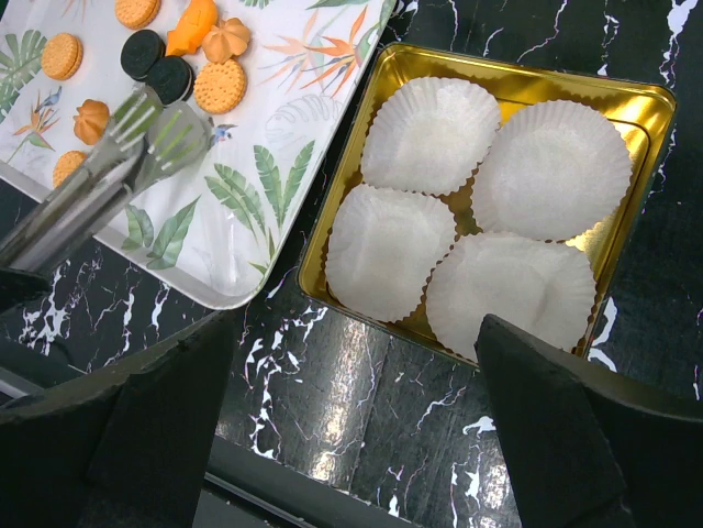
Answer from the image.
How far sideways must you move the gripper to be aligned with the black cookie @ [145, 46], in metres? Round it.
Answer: 0.19 m left
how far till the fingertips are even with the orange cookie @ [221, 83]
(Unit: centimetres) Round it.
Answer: approx. 27 cm
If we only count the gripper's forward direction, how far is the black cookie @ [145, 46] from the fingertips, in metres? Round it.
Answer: approx. 0.32 m
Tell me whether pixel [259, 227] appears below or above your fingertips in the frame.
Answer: above
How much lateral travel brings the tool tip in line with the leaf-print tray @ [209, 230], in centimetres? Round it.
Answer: 12 cm left
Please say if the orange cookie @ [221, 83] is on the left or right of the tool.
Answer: left
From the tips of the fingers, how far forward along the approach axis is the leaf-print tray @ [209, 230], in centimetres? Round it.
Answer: approx. 18 cm
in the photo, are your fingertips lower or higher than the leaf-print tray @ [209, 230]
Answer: lower
